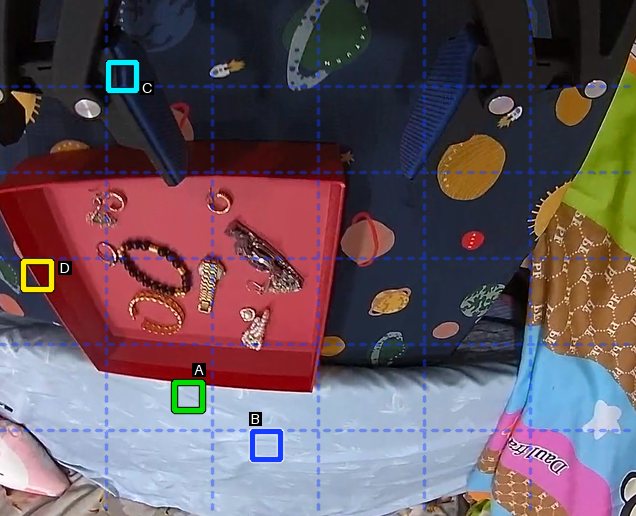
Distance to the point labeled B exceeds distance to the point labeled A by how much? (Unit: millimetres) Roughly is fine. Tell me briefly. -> 104 mm, approximately.
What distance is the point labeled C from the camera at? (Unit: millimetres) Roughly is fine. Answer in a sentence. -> The camera is 65 mm from the point labeled C.
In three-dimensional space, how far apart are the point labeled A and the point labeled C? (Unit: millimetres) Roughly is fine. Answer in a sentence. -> It's about 393 mm.
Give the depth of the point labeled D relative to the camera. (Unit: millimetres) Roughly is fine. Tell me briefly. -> 232 mm.
